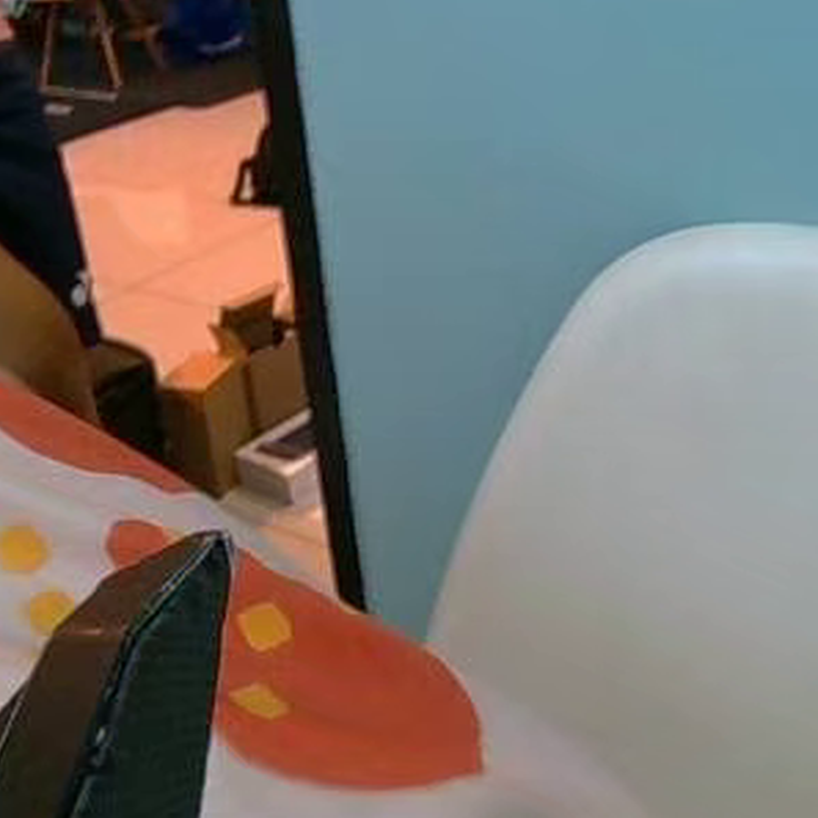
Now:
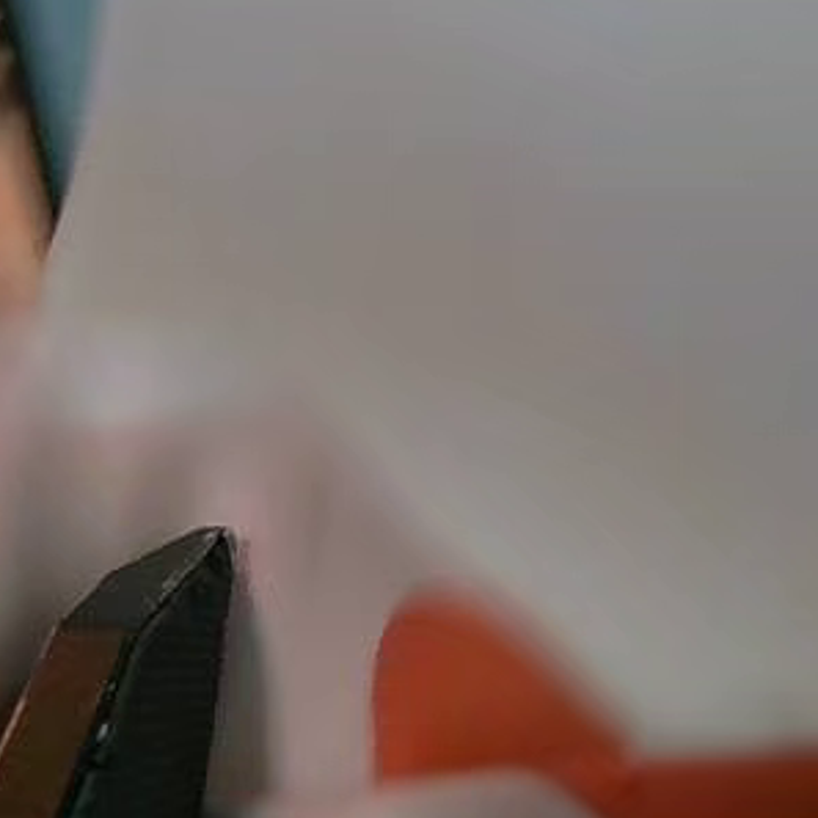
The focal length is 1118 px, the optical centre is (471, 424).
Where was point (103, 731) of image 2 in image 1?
on the gripper
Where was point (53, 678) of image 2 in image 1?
on the gripper
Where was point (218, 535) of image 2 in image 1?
on the gripper
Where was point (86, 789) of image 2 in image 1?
on the gripper
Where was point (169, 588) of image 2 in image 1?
on the gripper
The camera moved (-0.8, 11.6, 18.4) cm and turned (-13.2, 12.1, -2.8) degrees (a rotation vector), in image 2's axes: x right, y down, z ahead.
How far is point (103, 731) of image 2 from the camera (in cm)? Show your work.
In image 1: it moves with the camera, so can't triangulate
Depth by eye: about 7.6 cm
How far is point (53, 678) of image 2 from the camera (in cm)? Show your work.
In image 1: it moves with the camera, so can't triangulate
Depth by eye: about 8.1 cm
